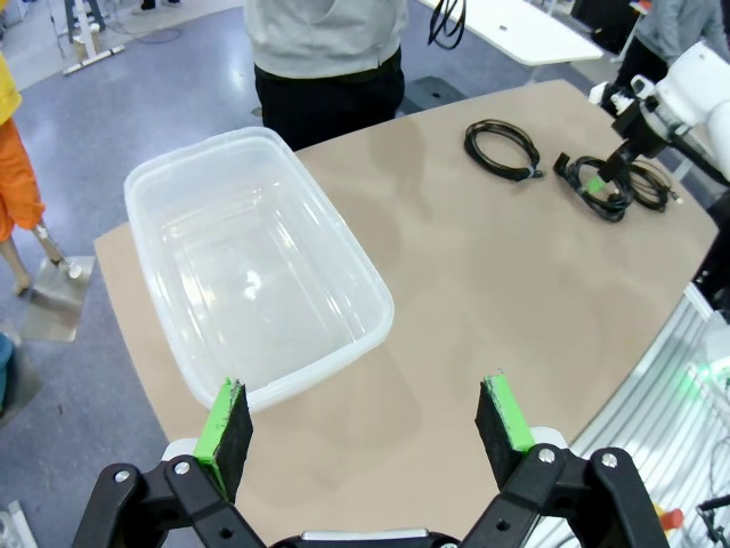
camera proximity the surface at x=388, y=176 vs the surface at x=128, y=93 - The surface at x=388, y=176
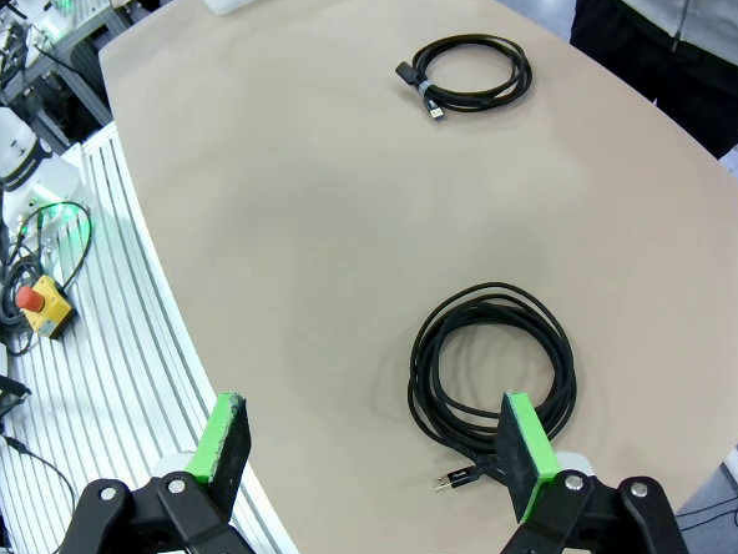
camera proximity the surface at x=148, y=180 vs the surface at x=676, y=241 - The surface at x=676, y=241
